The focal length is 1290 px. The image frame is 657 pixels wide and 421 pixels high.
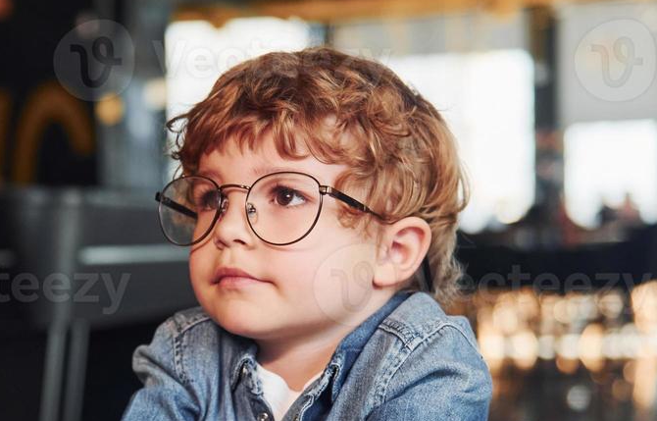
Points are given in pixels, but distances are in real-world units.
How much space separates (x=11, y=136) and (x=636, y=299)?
14.5 ft

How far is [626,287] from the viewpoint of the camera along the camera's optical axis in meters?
6.57

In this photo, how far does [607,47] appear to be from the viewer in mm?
13695

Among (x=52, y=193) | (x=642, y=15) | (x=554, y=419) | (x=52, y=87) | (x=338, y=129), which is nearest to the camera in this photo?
(x=338, y=129)

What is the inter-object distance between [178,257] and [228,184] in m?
3.09

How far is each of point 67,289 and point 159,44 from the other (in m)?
7.04

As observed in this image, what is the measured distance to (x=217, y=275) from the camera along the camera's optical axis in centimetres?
100

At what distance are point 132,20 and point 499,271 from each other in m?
6.20

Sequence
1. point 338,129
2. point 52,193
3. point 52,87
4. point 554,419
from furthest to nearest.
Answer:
point 52,87 → point 554,419 → point 52,193 → point 338,129

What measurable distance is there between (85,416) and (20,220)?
1038 mm

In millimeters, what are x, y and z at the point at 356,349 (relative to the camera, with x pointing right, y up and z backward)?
(22, -108, -1006)

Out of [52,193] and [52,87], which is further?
[52,87]

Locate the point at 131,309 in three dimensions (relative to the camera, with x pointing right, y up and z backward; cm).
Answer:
(-57, -29, -372)

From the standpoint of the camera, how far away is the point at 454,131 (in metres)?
1.19

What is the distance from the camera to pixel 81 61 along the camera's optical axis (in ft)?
29.9

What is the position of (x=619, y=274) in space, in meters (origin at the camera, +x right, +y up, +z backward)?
(1.39, -0.31, -6.36)

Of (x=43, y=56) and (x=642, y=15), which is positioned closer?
(x=43, y=56)

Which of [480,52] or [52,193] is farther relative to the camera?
[480,52]

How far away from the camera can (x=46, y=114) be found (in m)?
9.10

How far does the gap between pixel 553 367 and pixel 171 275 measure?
3696 mm

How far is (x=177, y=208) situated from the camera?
1.06 meters

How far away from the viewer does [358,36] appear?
14.1 meters

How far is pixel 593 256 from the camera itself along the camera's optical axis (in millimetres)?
6292
